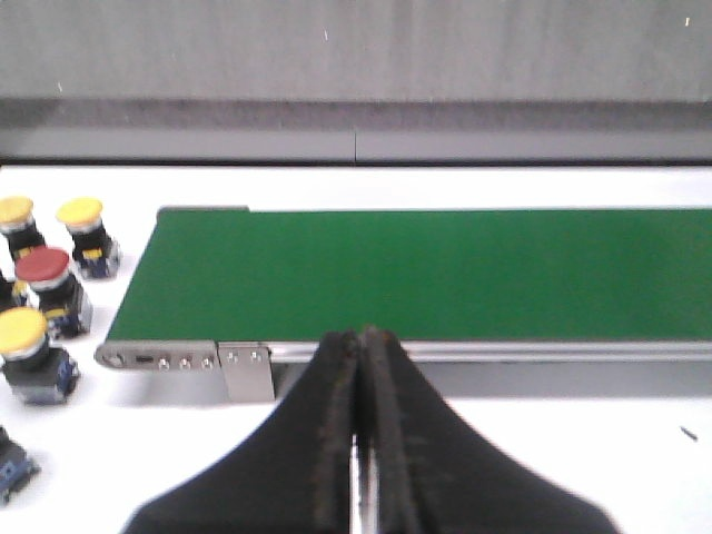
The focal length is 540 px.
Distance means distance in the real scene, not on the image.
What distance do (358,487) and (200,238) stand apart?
1.196 feet

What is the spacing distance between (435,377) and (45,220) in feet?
1.401

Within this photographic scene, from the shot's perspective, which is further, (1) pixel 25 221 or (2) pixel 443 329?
(1) pixel 25 221

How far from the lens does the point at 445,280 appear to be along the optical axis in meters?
0.411

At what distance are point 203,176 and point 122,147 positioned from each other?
98 mm

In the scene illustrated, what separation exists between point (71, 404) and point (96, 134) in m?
0.332

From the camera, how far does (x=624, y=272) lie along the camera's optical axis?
0.417 m

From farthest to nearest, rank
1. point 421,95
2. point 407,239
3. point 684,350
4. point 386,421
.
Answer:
1. point 421,95
2. point 407,239
3. point 684,350
4. point 386,421

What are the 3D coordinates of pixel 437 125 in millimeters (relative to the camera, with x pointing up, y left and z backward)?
(132, -91, -613)

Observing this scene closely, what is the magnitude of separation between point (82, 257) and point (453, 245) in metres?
0.321

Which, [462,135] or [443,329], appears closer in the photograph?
[443,329]

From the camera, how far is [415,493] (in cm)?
6.2

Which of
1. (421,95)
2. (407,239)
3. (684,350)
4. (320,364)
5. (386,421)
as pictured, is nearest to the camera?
(386,421)

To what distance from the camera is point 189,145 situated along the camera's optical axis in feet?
2.074

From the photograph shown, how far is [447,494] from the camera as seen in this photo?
6.1cm

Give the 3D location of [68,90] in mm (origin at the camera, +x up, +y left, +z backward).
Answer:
(161, 307, -585)

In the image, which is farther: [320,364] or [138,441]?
[138,441]

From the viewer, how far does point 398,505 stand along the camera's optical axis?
0.213 feet

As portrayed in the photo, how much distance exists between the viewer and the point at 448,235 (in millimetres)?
451

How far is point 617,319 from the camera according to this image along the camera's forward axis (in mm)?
382

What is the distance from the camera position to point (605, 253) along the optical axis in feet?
1.422

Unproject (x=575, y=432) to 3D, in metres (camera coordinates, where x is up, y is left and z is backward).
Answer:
(-0.136, -0.157, -0.394)

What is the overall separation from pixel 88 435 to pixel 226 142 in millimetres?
350
